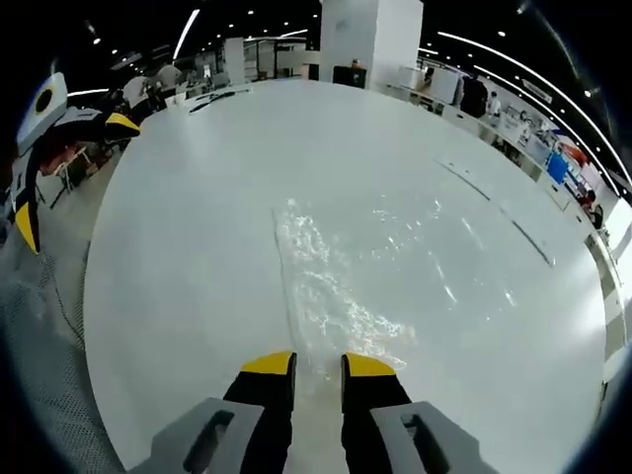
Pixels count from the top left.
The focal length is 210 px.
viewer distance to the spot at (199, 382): 10.5cm.
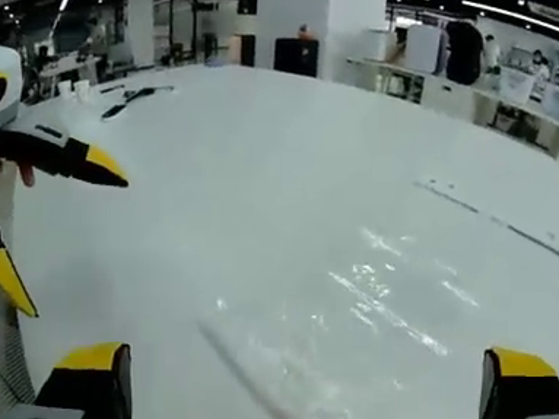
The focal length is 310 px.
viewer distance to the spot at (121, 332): 23.4cm.
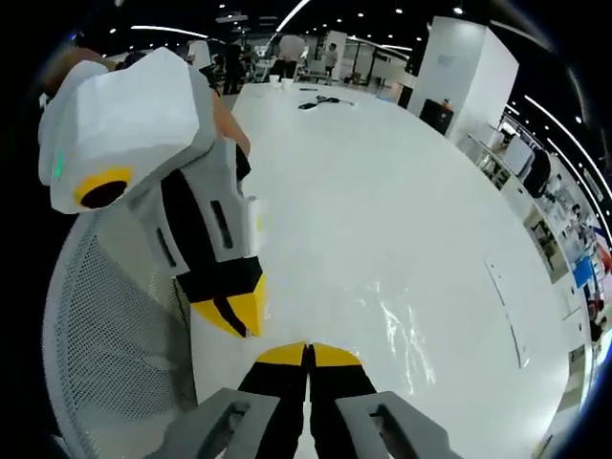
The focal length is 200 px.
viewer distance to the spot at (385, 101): 117.2cm.
